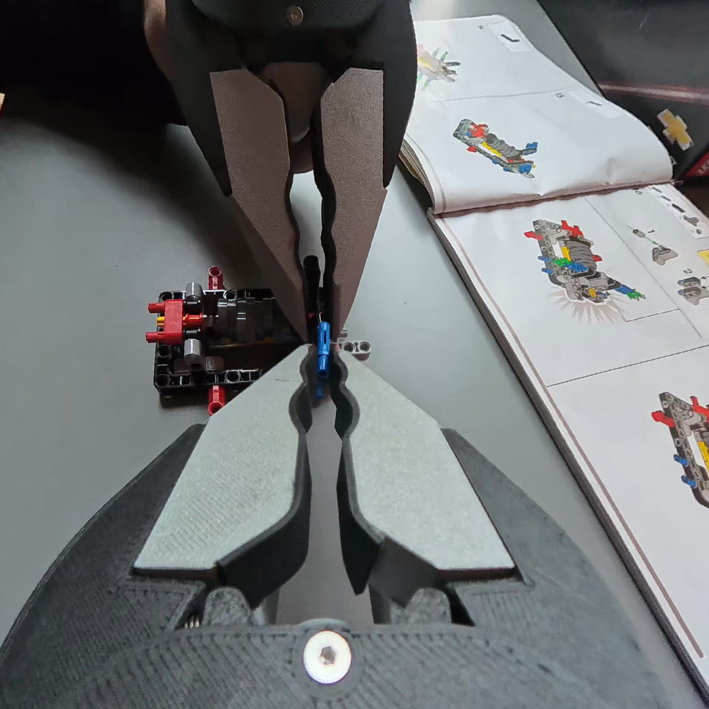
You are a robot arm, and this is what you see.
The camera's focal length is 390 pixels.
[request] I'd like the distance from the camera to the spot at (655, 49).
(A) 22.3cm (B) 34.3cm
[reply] (B) 34.3cm
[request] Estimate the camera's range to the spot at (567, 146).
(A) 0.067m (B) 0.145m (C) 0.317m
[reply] (C) 0.317m
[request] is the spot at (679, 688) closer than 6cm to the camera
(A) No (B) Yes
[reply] (A) No
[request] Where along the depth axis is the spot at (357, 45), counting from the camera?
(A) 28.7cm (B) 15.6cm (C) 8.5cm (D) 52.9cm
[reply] (B) 15.6cm
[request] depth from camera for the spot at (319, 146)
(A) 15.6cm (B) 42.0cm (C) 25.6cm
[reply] (A) 15.6cm
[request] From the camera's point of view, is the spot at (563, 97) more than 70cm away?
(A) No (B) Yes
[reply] (A) No
